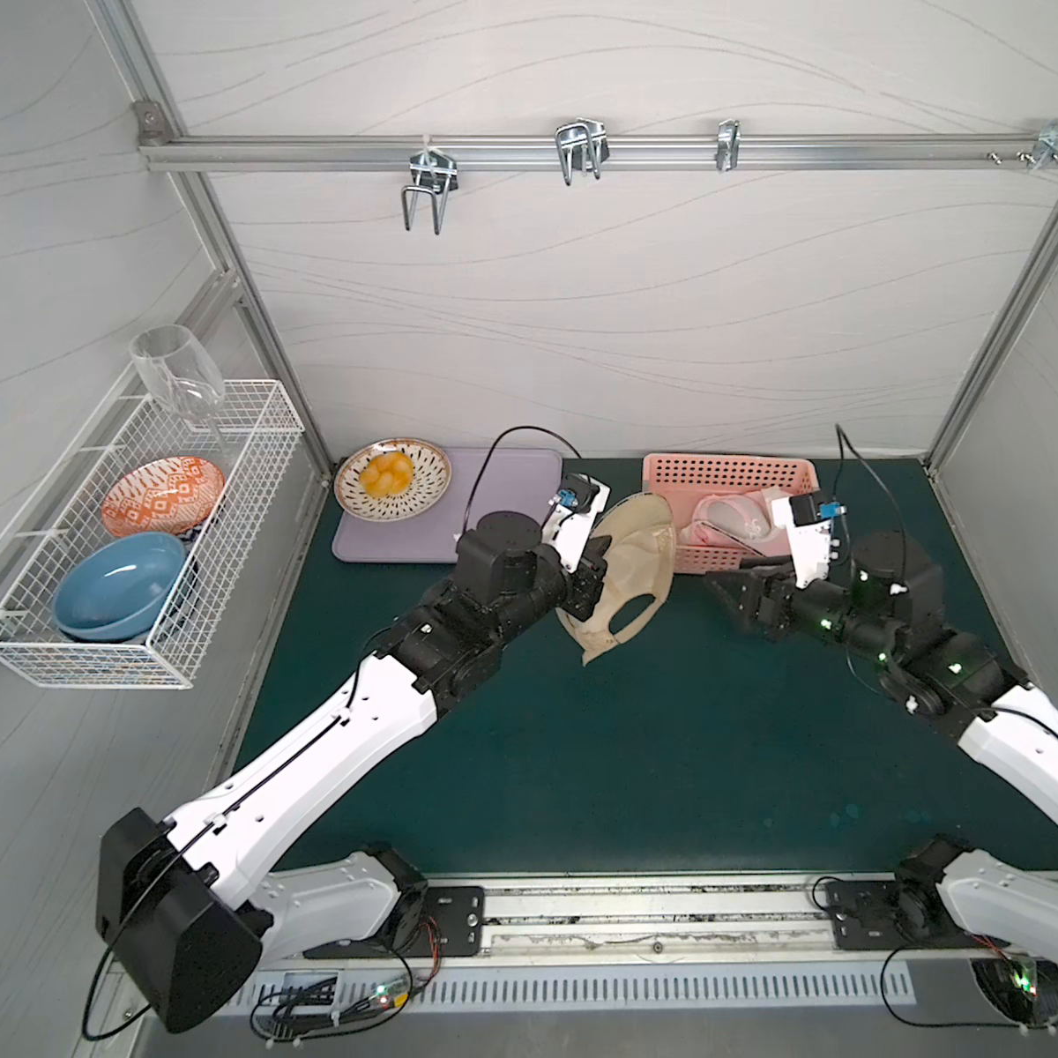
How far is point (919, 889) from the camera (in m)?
0.66
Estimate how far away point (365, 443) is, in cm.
121.8
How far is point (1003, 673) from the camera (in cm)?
52.2
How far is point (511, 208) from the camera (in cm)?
89.5
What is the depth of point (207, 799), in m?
0.43
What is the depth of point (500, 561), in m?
0.52
